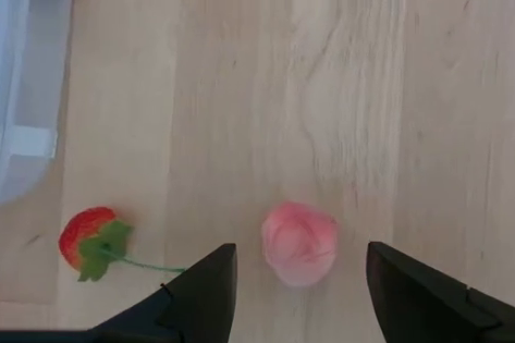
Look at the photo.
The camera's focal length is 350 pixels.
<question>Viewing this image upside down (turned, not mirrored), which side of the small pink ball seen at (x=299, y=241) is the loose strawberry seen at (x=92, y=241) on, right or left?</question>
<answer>right</answer>
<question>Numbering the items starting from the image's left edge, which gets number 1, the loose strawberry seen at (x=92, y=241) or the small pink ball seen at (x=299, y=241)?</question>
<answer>the loose strawberry</answer>
